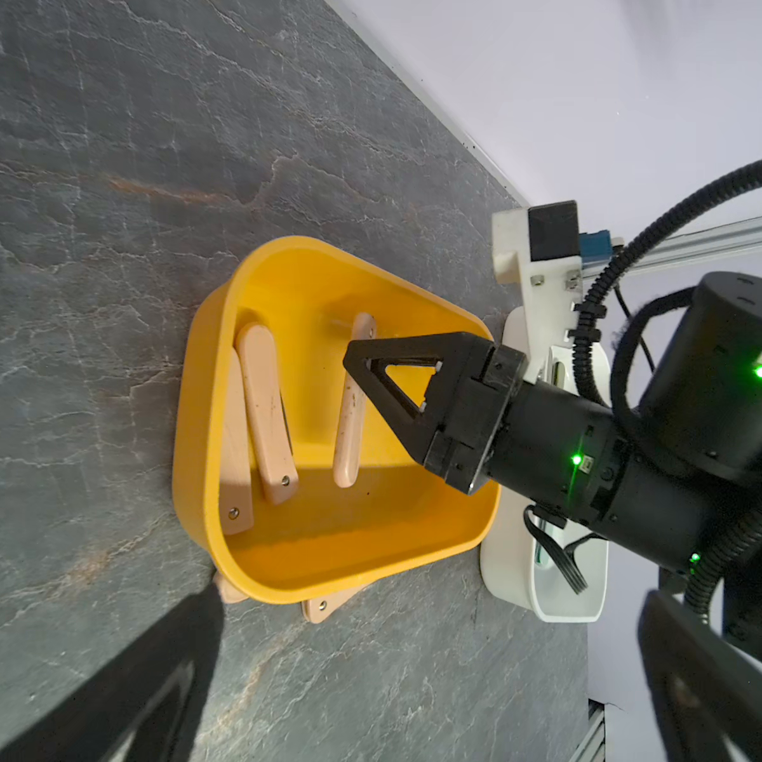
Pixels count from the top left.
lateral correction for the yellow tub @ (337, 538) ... left
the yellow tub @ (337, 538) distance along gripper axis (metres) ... 0.14
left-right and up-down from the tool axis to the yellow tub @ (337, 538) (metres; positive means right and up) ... (-0.05, -0.12)
